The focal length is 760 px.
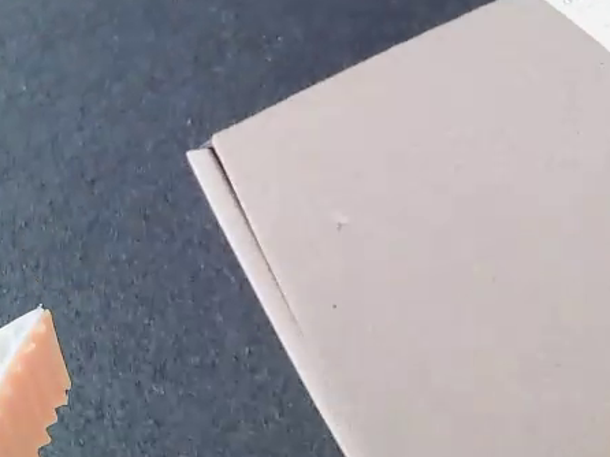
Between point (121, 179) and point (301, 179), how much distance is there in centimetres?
11.9

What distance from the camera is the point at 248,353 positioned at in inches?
10.20

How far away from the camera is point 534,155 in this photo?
16.9cm

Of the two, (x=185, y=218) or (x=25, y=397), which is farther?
(x=185, y=218)

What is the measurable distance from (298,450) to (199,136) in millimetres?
118

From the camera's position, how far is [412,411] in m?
0.158

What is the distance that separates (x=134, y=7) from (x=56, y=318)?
125 mm

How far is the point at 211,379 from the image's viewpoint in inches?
10.17

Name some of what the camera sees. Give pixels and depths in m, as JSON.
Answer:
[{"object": "lid", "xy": [484, 237], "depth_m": 0.166}]

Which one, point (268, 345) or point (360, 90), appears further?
point (268, 345)

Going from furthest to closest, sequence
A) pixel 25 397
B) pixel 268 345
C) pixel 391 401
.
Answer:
pixel 268 345
pixel 391 401
pixel 25 397

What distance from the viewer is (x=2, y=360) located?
0.111 m

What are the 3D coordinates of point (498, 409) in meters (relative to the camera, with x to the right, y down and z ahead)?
(0.041, 0.039, 0.154)

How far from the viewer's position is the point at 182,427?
0.256m

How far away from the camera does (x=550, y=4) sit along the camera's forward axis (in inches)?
7.14

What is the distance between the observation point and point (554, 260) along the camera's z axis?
162mm

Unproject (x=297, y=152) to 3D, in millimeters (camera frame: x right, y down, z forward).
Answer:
(-2, -18, 177)
